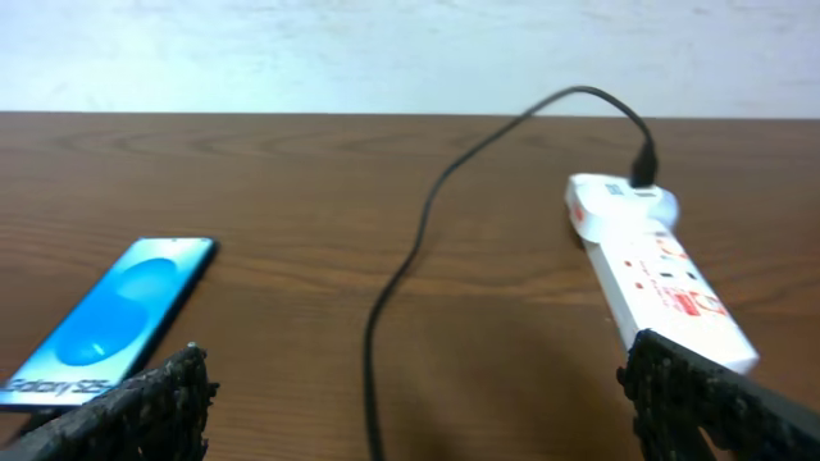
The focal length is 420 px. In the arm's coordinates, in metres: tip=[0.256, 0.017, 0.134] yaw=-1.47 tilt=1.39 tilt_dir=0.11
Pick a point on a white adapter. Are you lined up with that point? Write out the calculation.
White adapter: at (661, 299)
Where the gripper would land if lowered vertically: below the image
Error right in the image ~ 0.163 m
Error up in the image ~ 0.138 m
Image right, in the arm's axes = (cos(yaw), sin(yaw)) = (cos(-1.47), sin(-1.47)) = (0.101, -0.995)
Image up, in the arm's axes = (-sin(yaw), cos(yaw)) = (0.995, 0.101)
Move = error right * image right + error up * image up = 0.163 * (0.101, -0.995) + 0.138 * (0.995, 0.101) = (0.154, -0.148) m
Goal = tip + move = (0.256, 0.017) + (0.154, -0.148) = (0.410, -0.131) m
Distance to move = sqrt(0.154**2 + (-0.148)**2) = 0.214 m
Lined up (within 0.02 m)? 0.214 >= 0.02, so no
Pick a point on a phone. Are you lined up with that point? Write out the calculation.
Phone: at (95, 350)
Where the gripper would land if lowered vertically: below the image
Error right in the image ~ -0.208 m
Error up in the image ~ 0.117 m
Image right, in the arm's axes = (cos(yaw), sin(yaw)) = (cos(-1.47), sin(-1.47)) = (0.101, -0.995)
Image up, in the arm's axes = (-sin(yaw), cos(yaw)) = (0.995, 0.101)
Move = error right * image right + error up * image up = -0.208 * (0.101, -0.995) + 0.117 * (0.995, 0.101) = (0.095, 0.219) m
Goal = tip + move = (0.256, 0.017) + (0.095, 0.219) = (0.351, 0.236) m
Distance to move = sqrt(0.095**2 + 0.219**2) = 0.239 m
Lined up (within 0.02 m)? 0.239 >= 0.02, so no
